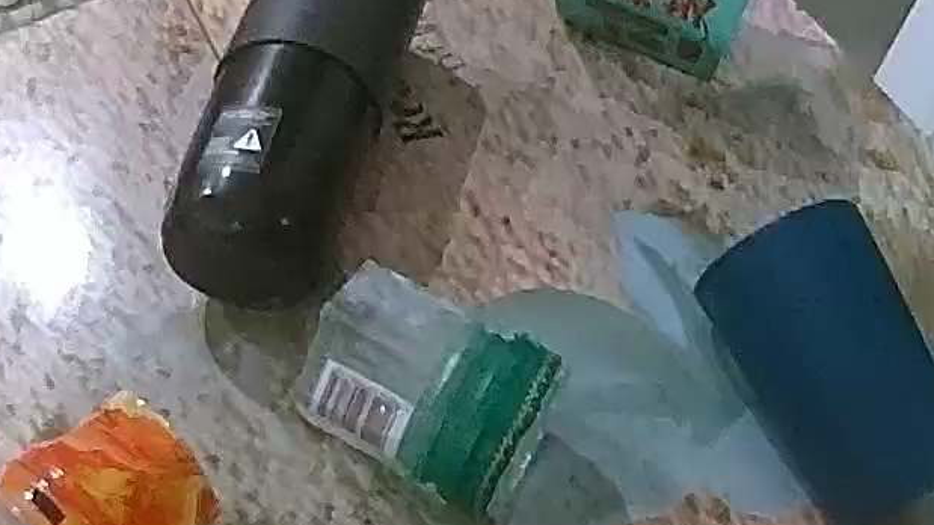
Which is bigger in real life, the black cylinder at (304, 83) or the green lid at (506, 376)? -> the black cylinder
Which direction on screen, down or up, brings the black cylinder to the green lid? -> down
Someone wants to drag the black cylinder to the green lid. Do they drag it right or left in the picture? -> right
